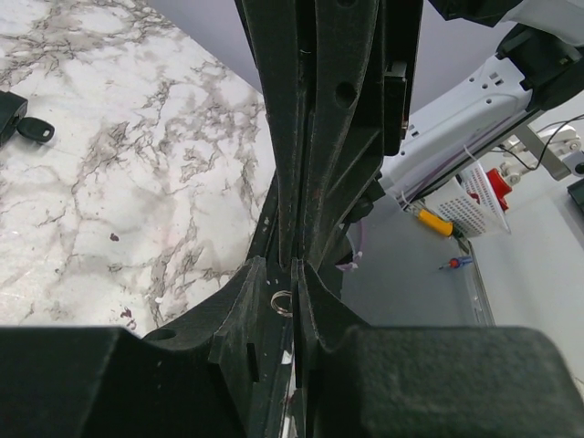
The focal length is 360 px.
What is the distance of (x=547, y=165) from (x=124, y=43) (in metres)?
0.821

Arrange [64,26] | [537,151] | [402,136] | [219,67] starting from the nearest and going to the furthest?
[402,136] < [64,26] < [219,67] < [537,151]

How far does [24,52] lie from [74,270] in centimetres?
27.8

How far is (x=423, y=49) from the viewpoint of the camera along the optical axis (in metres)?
0.665

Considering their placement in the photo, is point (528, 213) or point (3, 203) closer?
point (3, 203)

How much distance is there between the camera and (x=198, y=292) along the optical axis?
1.250ft

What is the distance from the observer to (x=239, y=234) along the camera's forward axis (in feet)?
1.524

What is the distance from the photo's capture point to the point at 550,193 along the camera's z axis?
8.160 feet

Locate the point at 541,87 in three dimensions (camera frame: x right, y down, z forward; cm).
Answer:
(26.9, -14.9, 38.6)

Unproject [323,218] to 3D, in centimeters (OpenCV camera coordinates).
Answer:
(1.3, -0.2, 16.0)

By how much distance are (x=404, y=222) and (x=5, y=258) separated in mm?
702

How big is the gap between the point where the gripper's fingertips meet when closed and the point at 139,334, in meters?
0.232

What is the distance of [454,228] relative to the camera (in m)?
0.933

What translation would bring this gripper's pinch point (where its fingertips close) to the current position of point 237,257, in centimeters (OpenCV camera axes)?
(-6.4, 2.3, 29.2)

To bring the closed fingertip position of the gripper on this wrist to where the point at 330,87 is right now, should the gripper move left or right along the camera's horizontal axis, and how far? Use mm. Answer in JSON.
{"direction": "right", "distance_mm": 20}

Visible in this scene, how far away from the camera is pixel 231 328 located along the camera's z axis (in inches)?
3.34

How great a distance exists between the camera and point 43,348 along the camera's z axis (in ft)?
0.108

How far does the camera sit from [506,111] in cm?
41.0

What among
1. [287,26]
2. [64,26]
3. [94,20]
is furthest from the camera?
[94,20]

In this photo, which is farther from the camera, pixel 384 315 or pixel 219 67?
pixel 219 67

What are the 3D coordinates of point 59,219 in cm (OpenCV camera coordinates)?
(-21.8, -0.4, 32.8)

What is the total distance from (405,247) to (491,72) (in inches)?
15.58

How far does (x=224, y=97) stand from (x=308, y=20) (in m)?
0.519

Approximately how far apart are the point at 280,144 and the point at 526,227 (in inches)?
110.99

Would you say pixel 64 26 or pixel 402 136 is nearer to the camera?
pixel 402 136

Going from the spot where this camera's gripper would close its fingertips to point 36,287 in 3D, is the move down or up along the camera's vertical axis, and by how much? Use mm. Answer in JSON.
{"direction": "down", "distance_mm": 34}

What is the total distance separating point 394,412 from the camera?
0.030 m
